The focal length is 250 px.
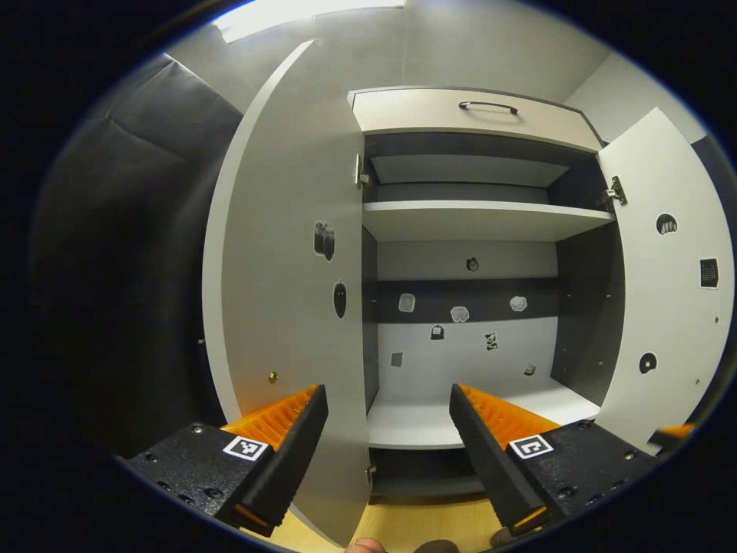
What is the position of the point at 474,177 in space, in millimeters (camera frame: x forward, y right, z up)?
(539, 264, 292)

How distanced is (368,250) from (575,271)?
1.661 ft

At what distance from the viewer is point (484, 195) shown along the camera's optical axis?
579mm

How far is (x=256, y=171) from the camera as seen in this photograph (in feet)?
0.37

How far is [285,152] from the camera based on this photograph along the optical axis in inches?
5.45

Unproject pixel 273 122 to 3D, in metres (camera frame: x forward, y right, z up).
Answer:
(0.118, -0.062, 0.109)

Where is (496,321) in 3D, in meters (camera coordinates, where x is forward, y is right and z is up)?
(0.553, 0.323, -0.130)

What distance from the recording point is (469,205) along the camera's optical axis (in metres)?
0.34

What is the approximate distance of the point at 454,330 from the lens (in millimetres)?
569

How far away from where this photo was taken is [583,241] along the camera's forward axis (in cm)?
39.7

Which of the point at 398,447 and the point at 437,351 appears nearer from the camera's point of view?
the point at 398,447

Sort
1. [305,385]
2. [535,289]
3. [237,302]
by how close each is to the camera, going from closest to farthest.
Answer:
1. [237,302]
2. [305,385]
3. [535,289]

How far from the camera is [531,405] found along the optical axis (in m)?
0.38

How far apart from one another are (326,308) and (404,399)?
438 millimetres

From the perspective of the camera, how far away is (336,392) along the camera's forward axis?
8.45 inches

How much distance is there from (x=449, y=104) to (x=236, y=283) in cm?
47.6

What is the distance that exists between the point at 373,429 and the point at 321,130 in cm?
51.6

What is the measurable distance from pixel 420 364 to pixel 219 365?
1.846ft

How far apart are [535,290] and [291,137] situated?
0.66 meters

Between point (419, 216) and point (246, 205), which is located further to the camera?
point (419, 216)

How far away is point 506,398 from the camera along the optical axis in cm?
44.9

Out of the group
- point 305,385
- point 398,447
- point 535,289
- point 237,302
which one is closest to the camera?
point 237,302

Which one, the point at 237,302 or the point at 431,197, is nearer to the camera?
the point at 237,302
